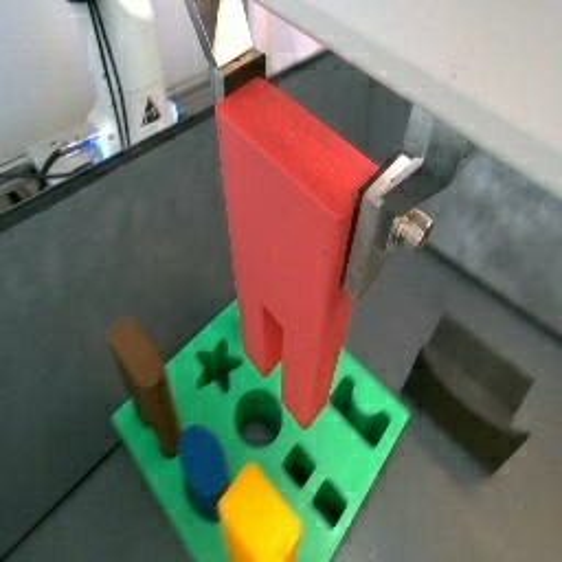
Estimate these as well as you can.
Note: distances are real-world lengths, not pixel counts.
Query: How far are the spot at (525,466) and the spot at (328,282) from each other?
Result: They're about 42.6 centimeters apart.
Query: The spot at (328,282) and the spot at (282,31): which one is nearer to the camera?
Result: The closer one is the spot at (328,282).
Query: Compute the depth of the spot at (468,501) in camera coordinates.
Result: That's 38.1 centimeters.
Query: The spot at (525,466) vs the spot at (350,503): is the first one nearer the camera?
Result: no
Query: Where along the depth axis is the spot at (347,86), counting from the camera?
Result: Estimated at 63.6 centimeters.
Query: Tell me the distance between the camera and the spot at (110,519).
Result: Close to 35.7 centimeters.
